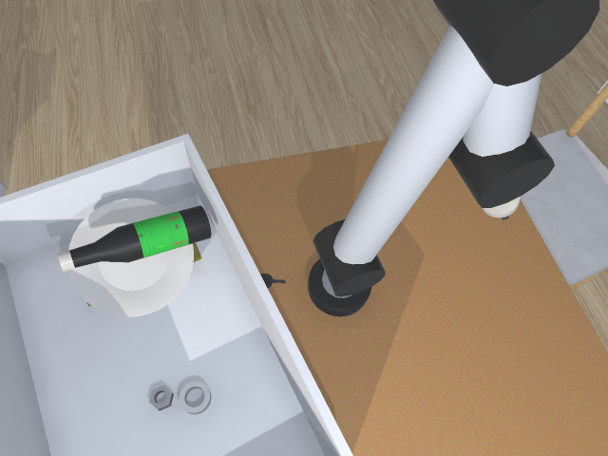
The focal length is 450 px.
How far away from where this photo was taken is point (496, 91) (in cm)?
41.1

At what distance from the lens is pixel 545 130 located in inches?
81.56

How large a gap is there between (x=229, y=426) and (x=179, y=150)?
47.4 cm

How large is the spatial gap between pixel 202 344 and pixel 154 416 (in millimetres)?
134

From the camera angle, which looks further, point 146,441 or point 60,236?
point 60,236

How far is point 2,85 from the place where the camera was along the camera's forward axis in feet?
6.567

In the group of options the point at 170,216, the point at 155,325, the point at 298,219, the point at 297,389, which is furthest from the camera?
the point at 298,219

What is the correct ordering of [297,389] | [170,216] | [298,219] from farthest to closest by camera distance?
[298,219], [170,216], [297,389]

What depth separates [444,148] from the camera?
47.2cm

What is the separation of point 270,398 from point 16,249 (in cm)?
52.5

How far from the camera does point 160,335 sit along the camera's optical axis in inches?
31.14

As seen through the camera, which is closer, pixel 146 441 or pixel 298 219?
pixel 146 441

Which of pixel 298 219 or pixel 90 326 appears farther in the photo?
pixel 298 219

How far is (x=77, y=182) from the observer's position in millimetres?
751

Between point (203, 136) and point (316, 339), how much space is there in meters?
1.350

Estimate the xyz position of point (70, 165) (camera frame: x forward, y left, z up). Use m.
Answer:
(1.820, 0.939, 0.250)

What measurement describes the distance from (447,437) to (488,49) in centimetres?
62.9

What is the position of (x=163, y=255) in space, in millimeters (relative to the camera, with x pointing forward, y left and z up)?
(802, 249, -48)

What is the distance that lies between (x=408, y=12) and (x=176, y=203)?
80.34 inches

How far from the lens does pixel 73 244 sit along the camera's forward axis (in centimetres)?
76.2

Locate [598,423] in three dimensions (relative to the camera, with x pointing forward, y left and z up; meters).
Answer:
(0.768, -0.499, -0.332)

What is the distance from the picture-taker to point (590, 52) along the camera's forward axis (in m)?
2.358

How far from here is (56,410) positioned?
0.723 m
